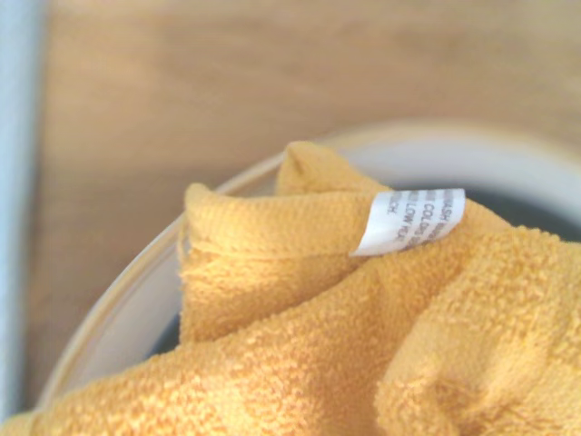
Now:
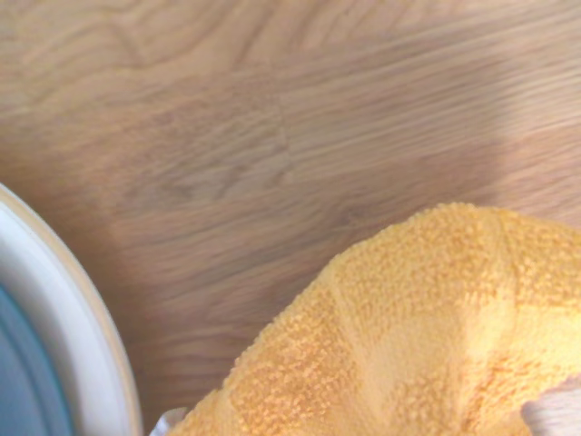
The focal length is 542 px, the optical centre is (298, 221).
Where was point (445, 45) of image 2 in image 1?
out of view
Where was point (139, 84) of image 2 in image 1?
out of view
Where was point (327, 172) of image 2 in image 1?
out of view
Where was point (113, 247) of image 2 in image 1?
out of view
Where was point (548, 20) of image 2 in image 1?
out of view
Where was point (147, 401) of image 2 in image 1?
out of view
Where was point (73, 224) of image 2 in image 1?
out of view
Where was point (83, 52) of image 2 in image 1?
out of view
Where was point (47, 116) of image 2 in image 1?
out of view
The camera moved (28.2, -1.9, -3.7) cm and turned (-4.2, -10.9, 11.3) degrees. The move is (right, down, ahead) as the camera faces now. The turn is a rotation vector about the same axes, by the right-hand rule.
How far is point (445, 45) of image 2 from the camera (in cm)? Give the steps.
Same point in image 1: out of view, so can't triangulate
Estimated depth ≈ 21.5 cm
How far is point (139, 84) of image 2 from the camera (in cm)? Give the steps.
Same point in image 1: out of view, so can't triangulate
Estimated depth ≈ 22.2 cm
